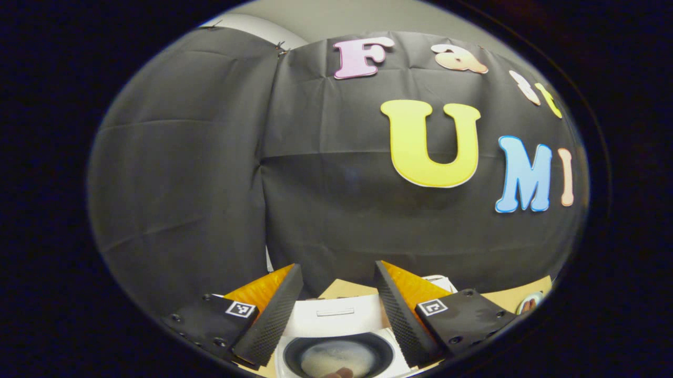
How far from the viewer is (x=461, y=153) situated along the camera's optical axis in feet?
1.443

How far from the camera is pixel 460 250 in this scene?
1.561 ft

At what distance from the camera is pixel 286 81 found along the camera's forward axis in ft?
2.309

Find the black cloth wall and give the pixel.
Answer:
(184, 174)

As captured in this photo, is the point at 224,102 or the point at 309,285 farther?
the point at 309,285

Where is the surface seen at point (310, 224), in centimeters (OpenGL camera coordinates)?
(-11.3, -15.3, -68.4)

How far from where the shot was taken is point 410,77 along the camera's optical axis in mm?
480

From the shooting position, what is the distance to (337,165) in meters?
0.627

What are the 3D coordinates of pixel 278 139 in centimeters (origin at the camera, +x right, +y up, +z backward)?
(-27.8, 27.7, -71.3)

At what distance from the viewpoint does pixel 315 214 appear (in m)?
0.673

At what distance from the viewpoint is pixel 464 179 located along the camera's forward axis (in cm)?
44.9

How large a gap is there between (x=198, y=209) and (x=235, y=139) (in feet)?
1.207

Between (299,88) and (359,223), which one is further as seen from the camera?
(299,88)

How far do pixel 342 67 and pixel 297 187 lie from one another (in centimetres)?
69.3

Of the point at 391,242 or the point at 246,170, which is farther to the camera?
the point at 246,170

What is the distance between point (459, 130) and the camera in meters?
0.430

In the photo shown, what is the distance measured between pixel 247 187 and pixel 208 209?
0.217 metres

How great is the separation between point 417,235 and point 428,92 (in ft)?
2.037
